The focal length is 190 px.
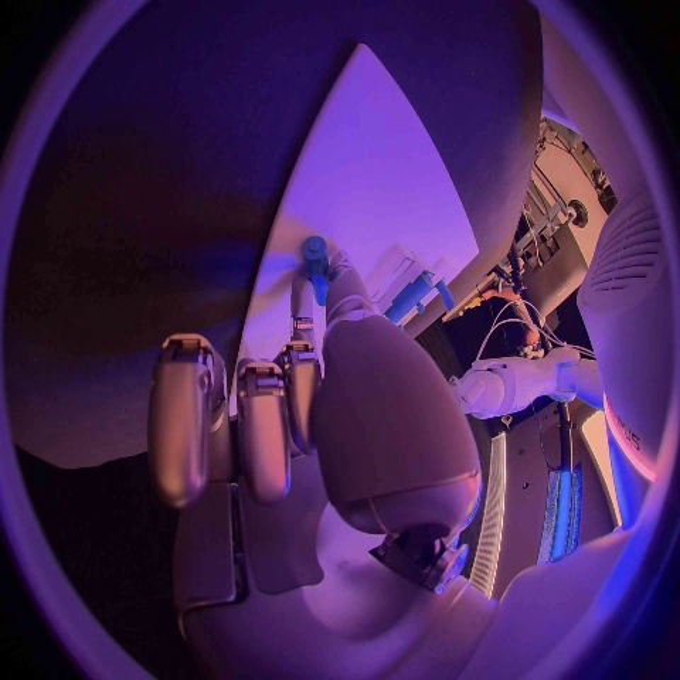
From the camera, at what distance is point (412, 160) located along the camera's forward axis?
0.090 meters

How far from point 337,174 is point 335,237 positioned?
0.119 feet

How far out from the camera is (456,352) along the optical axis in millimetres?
2374

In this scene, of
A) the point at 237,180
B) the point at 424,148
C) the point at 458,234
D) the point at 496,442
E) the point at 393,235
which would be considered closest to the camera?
the point at 237,180

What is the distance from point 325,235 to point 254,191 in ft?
0.161

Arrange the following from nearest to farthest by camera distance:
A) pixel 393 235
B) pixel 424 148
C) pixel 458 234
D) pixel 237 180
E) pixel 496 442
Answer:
pixel 237 180 < pixel 424 148 < pixel 393 235 < pixel 458 234 < pixel 496 442

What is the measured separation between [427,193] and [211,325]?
175 millimetres

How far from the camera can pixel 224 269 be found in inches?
3.64

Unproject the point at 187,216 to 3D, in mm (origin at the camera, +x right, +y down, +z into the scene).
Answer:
(-63, -42, 60)

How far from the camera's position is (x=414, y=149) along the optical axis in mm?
83

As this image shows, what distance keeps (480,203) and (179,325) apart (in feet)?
1.005

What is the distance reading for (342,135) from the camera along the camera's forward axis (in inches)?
2.54

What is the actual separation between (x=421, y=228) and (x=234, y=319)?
16.7 centimetres

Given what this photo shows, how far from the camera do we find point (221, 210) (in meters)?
0.068

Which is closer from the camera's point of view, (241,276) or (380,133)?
(380,133)

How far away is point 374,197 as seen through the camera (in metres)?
0.102

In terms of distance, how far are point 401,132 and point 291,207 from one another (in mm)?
66

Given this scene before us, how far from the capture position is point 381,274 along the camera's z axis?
16.9 cm

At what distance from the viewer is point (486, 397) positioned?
0.315 m

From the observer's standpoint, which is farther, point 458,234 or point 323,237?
point 458,234

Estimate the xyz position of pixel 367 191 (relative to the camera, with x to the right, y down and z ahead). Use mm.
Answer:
(19, -68, 97)

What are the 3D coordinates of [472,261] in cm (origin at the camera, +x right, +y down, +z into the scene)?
(29.7, -13.5, 33.5)

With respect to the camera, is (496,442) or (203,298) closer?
(203,298)
